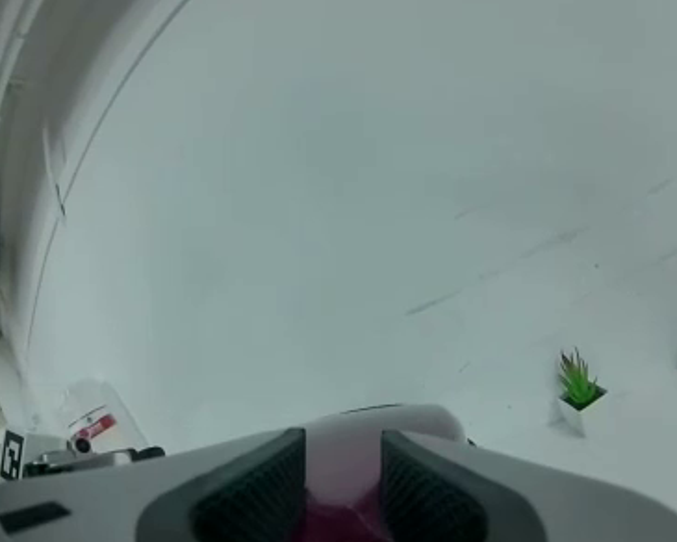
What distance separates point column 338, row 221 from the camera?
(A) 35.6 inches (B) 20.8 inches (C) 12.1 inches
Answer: (B)
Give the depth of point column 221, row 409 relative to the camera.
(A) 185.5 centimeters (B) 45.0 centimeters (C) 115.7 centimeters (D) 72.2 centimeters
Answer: (D)
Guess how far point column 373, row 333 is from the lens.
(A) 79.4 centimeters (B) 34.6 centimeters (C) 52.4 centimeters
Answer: (C)
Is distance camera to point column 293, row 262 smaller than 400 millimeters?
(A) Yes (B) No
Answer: (B)
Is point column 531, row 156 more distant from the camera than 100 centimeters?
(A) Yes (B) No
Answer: (B)
